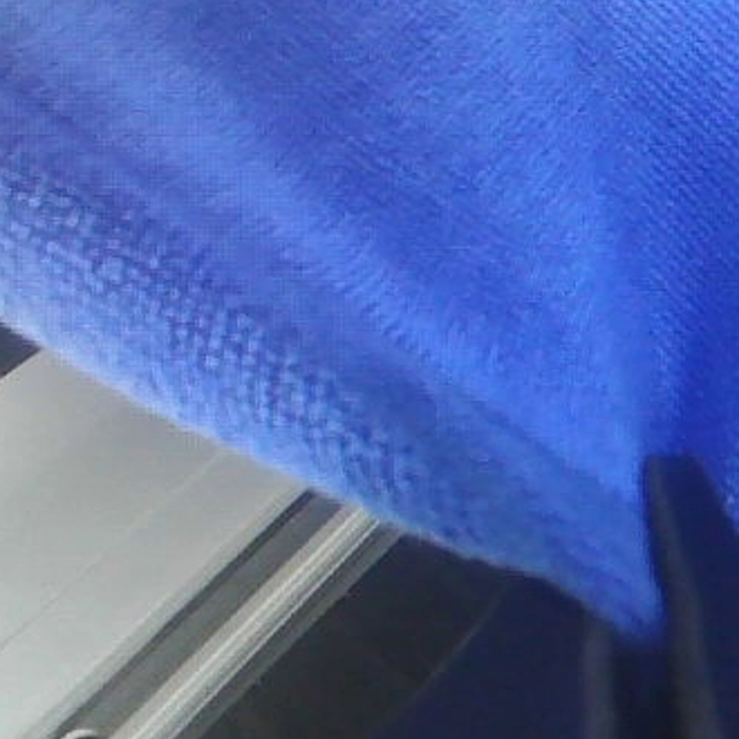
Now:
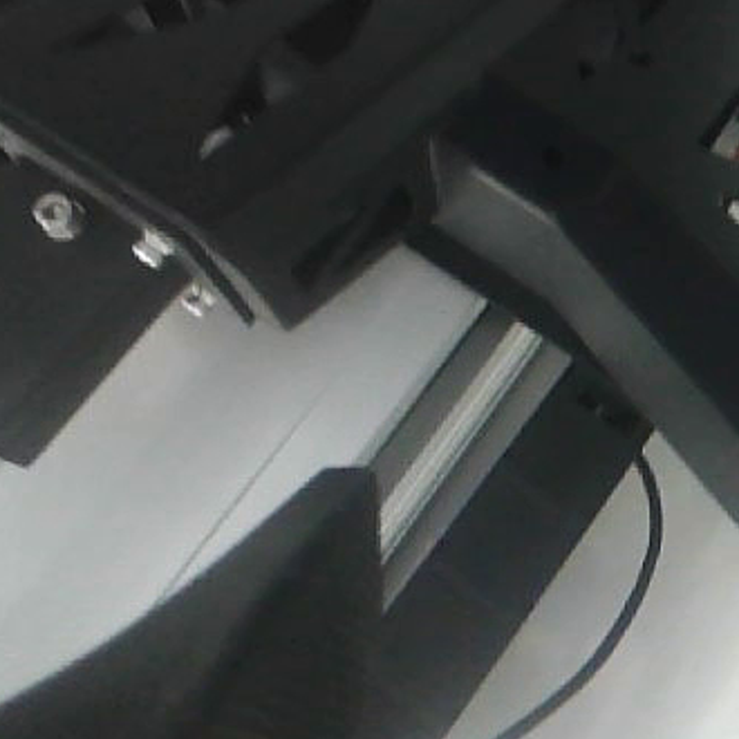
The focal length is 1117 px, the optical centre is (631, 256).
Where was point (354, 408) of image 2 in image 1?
[239, 495]
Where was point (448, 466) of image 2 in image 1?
[322, 575]
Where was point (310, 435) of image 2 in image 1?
[188, 514]
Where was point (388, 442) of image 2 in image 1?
[264, 539]
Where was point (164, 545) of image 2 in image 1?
[16, 595]
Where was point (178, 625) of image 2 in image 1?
on the gripper
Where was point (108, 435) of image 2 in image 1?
out of view
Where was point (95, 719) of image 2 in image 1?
on the gripper
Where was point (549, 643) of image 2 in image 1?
out of view
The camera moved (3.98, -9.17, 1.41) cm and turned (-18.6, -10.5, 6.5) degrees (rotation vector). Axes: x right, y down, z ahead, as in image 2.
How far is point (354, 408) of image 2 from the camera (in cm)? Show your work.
In image 1: (239, 495)
Lens distortion: small
Corrected for the turn = (239, 495) rotated by (18.6, 10.5, -6.5) degrees = (471, 155)
Parallax in y = 155 - 408 = -253 px
Pixels from centre = 155 - 256 = -101 px
Depth = (focal length * move down - pixels from centre * move ahead) / parallax = (1117 * (-9.17) - (-101) * 1.41) / (-253) = (-10242.89 - (-142.41)) / (-253) = -10100.48 / (-253) = 39.9 cm
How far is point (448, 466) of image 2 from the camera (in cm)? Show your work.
In image 1: (322, 575)
Lens distortion: small
Corrected for the turn = (322, 575) rotated by (18.6, 10.5, -6.5) degrees = (558, 219)
Parallax in y = 219 - 466 = -247 px
Pixels from centre = 219 - 256 = -37 px
Depth = (focal length * move down - pixels from centre * move ahead) / parallax = (1117 * (-9.17) - (-37) * 1.41) / (-247) = (-10242.89 - (-52.17)) / (-247) = -10190.72 / (-247) = 41.3 cm
